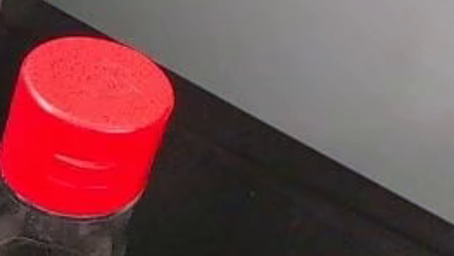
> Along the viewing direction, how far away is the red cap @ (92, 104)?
0.121 m
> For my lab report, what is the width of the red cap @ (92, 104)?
0.028 m
